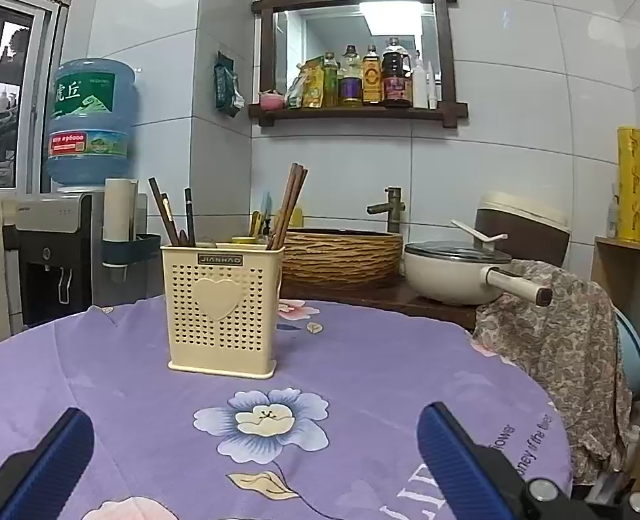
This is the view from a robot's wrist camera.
> Of the spot at pixel (360,70) and the white pan at (461,270), which has the smaller depth?
the white pan at (461,270)
> What's the camera's distance to the wicker basket at (340,257)?
about 98.6 cm
> Okay, the spot at pixel (443,73) versus the spot at pixel (170,471): which one's closer to the camera?
the spot at pixel (170,471)
> How far is the spot at pixel (594,393) from me, looking through this camera?
about 78.1 cm
